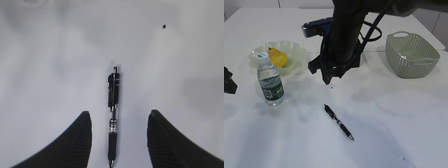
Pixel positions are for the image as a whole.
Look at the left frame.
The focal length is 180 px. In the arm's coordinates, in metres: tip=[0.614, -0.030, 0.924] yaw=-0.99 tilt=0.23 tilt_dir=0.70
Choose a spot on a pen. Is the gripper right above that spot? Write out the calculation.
Pen: pixel (113, 114)
Going straight down, the gripper lands at: (119, 77)
Gap right in the image ≈ -0.007 m
Gap up in the image ≈ -0.051 m
Image right, in the arm's axes = (cos(yaw), sin(yaw)) = (cos(-0.99), sin(-0.99)) = (0.549, -0.836)
Image up, in the arm's axes = (-sin(yaw), cos(yaw)) = (0.836, 0.549)
Move = gap right × image right + gap up × image up = -0.007 × (0.549, -0.836) + (-0.051) × (0.836, 0.549) = (-0.046, -0.022) m
New position = tip + move = (0.614, -0.030) + (-0.046, -0.022) = (0.568, -0.052) m
Length of the move = √((-0.046)² + (-0.022)²) = 0.051 m
Lined up (within 0.02 m)? 0.051 ≥ 0.02, so no
